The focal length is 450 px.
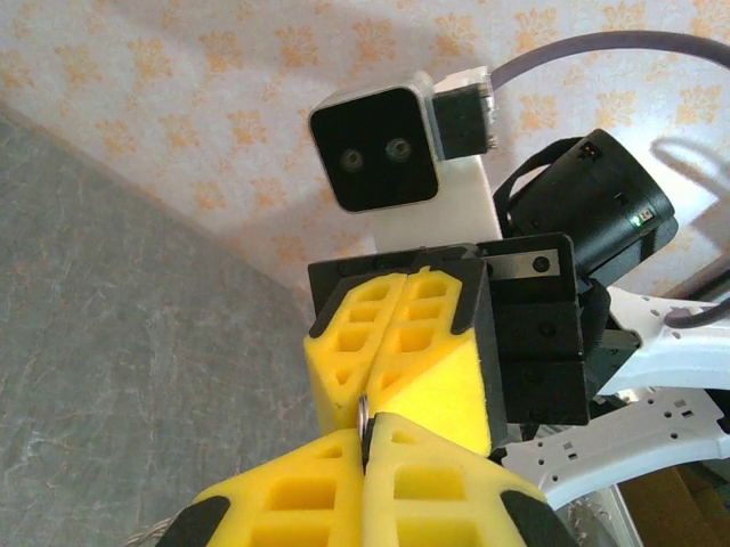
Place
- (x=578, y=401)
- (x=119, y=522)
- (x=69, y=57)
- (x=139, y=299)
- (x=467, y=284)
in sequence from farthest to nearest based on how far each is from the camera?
(x=69, y=57), (x=139, y=299), (x=119, y=522), (x=578, y=401), (x=467, y=284)

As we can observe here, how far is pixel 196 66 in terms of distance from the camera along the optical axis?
0.560 m

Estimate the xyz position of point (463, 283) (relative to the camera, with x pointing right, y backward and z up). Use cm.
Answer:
(3.1, -13.4, -0.3)

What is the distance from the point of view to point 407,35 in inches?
20.74

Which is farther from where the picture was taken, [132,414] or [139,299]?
[139,299]

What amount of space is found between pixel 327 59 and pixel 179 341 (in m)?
0.377

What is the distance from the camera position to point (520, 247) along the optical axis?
6.44 inches

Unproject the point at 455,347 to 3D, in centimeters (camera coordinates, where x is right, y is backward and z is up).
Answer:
(2.3, -10.8, -1.7)

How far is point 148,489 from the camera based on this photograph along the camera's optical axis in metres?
0.377

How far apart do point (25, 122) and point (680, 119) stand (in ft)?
2.812

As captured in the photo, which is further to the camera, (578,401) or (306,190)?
(306,190)

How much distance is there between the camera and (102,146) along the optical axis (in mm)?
627

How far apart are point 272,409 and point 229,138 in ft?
1.187

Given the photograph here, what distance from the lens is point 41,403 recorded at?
1.214ft

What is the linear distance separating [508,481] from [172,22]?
62.7cm

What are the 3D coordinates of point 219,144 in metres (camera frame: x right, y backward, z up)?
(-0.192, -0.614, 0.179)

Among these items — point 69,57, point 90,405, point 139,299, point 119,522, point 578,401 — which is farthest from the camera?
point 69,57

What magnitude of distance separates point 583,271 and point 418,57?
41.0 centimetres

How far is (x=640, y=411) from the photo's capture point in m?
0.412

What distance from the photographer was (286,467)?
2.82 inches

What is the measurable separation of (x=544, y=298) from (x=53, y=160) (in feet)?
2.043

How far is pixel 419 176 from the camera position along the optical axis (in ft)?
0.534
